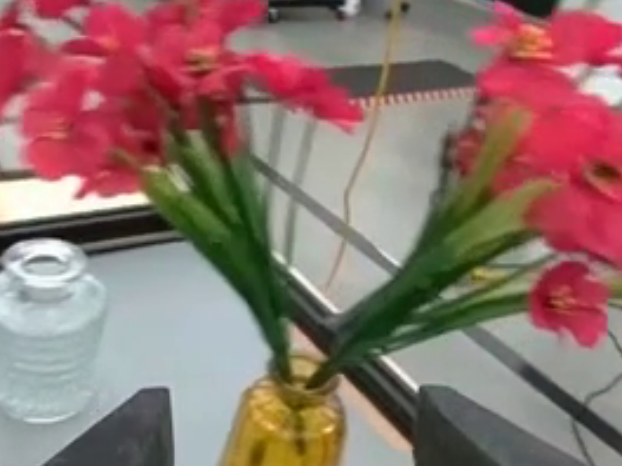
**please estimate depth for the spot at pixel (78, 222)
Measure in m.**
0.63 metres

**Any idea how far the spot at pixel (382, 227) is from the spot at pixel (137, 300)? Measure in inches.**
87 inches

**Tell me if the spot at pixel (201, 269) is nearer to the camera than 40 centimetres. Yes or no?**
No

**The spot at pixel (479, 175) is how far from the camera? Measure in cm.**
26 centimetres

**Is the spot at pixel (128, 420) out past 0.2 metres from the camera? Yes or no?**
No

